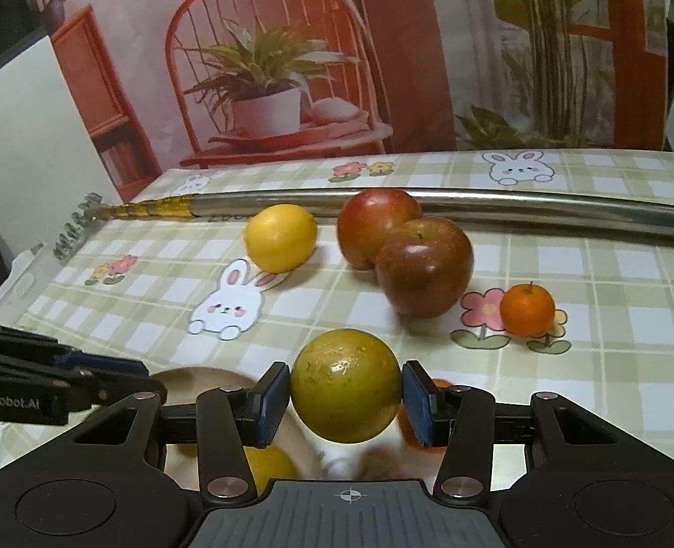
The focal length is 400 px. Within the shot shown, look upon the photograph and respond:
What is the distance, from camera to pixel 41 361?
0.619 feet

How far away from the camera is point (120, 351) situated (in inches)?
12.62

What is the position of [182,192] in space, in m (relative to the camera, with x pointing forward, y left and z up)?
(0.569, 0.237, 0.125)

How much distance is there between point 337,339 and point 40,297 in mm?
523

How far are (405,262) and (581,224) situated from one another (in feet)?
0.533

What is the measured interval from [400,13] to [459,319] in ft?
1.666

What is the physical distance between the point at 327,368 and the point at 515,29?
1.960ft

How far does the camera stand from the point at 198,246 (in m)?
0.424

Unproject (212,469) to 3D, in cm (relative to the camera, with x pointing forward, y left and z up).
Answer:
(6.2, 2.2, -3.4)

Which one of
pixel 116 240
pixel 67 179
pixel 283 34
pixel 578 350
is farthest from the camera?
pixel 67 179

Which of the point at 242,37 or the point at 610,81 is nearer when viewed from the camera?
the point at 610,81

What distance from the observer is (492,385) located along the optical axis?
0.689 ft

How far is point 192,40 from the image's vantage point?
619 mm

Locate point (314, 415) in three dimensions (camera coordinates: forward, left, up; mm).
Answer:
(133, 8, -49)

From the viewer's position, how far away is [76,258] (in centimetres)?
50.6

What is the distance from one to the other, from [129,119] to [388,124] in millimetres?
580

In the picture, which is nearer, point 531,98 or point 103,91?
point 531,98

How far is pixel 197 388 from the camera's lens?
0.792 feet

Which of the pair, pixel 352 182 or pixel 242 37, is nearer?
pixel 352 182

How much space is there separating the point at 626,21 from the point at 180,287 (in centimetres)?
71.7

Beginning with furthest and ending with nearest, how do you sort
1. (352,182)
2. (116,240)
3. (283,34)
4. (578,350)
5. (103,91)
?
1. (103,91)
2. (283,34)
3. (116,240)
4. (352,182)
5. (578,350)

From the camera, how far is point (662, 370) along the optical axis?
0.567ft

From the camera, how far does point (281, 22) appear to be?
22.41 inches
